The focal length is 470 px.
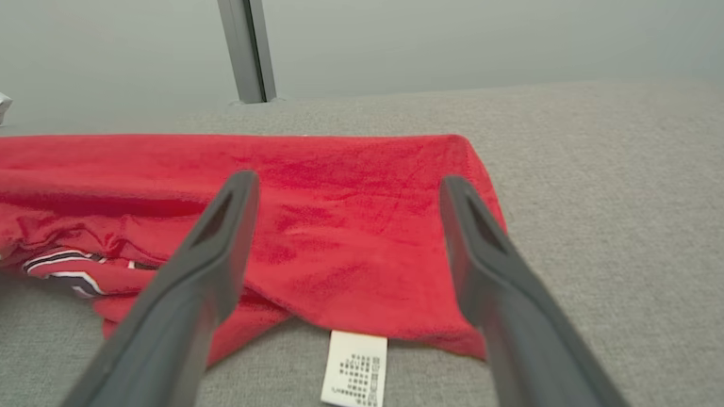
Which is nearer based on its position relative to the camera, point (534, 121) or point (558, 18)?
point (534, 121)

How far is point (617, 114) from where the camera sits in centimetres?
38.9

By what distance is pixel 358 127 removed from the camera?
1.267 ft

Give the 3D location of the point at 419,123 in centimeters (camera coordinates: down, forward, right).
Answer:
(-6.8, 38.9, 4.9)

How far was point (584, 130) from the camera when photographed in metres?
0.366

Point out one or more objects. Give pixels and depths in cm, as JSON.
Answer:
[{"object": "label", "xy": [356, 370], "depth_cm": 20.3}, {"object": "red hem", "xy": [356, 205], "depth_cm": 26.0}]

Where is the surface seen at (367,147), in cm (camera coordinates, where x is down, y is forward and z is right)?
(-3.3, 27.1, 0.3)

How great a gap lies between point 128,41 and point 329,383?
2.279ft

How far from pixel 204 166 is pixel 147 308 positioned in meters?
0.200

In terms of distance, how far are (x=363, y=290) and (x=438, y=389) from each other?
52 millimetres

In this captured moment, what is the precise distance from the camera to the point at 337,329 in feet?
0.694

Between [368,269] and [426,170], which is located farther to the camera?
[426,170]

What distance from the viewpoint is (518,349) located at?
73 millimetres

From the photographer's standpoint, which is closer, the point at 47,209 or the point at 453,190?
the point at 453,190

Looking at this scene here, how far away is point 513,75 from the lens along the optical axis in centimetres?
73.4

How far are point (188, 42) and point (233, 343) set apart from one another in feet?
2.047

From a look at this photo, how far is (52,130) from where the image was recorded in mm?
458

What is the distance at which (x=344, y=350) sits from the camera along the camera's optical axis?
20.8 centimetres
